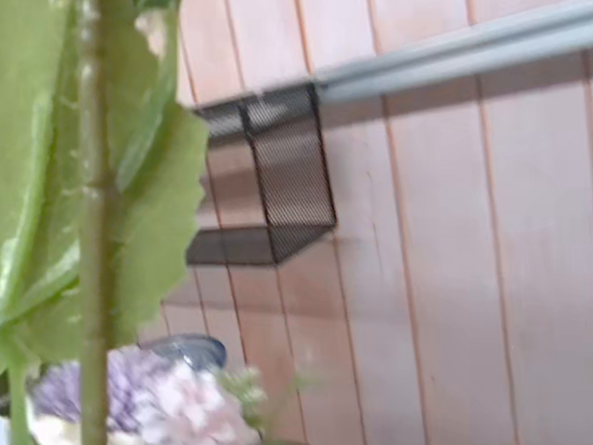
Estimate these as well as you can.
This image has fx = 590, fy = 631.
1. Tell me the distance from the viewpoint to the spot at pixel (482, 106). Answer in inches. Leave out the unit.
22.6
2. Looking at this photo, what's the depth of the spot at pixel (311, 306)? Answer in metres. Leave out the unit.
0.696
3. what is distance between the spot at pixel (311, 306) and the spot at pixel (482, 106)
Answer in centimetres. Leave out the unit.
25.1
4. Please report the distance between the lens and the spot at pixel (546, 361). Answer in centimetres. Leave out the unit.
60.0
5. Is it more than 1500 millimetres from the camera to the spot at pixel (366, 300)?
No.
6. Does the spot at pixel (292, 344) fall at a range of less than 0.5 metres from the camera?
No.
